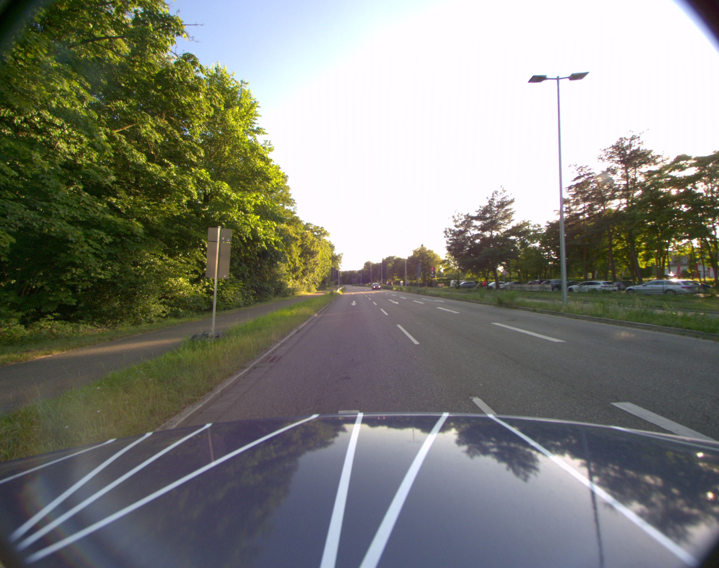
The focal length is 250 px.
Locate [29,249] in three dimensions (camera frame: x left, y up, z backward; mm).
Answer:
(9339, 1049, -7114)

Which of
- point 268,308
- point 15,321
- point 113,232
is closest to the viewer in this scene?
point 15,321

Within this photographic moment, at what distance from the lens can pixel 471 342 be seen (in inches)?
270

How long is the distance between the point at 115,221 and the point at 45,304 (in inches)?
120

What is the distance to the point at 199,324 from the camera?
10.1 metres

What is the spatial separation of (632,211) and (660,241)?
20.5 ft

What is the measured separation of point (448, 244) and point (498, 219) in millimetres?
7637

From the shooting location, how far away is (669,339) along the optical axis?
641cm

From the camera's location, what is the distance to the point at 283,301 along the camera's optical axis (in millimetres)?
22992

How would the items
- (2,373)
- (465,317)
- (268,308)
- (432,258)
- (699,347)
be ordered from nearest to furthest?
(2,373) → (699,347) → (465,317) → (268,308) → (432,258)

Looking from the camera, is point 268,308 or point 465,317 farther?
point 268,308

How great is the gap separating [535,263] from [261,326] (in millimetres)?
66264

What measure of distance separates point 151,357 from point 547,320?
12.7 metres

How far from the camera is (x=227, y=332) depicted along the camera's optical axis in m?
8.51

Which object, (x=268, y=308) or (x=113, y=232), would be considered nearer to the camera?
(x=113, y=232)

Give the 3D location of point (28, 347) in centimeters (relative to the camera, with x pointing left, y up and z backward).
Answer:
(803, -146, -610)

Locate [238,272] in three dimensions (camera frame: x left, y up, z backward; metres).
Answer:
(7.12, 0.82, -14.75)

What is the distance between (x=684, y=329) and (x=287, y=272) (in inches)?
1044

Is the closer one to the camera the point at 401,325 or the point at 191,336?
the point at 191,336

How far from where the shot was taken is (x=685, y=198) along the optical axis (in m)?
27.3

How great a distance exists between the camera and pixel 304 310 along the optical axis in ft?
46.5

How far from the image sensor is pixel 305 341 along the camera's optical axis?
7613 millimetres

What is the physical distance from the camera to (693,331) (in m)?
6.20
